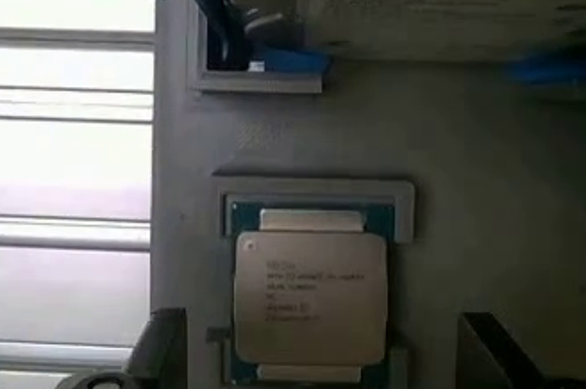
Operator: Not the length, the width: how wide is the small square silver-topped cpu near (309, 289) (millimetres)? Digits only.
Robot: 42
